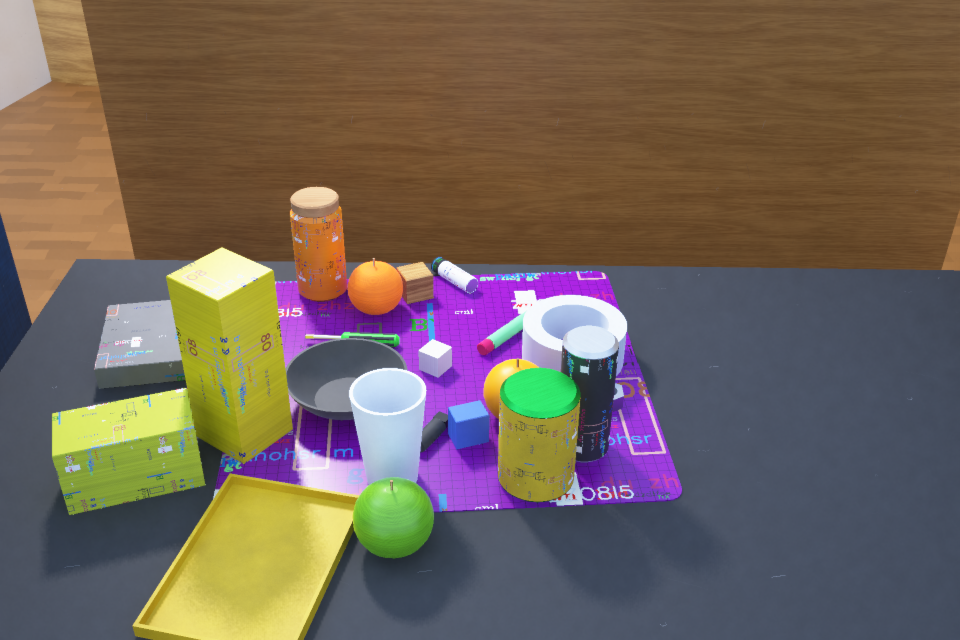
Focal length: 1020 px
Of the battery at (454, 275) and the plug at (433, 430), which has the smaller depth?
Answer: The plug
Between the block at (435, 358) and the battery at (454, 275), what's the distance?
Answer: Approx. 18.9 cm
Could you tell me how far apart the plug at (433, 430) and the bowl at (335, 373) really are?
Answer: Approx. 15.2 cm
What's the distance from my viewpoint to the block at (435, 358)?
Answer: Approx. 111.3 cm
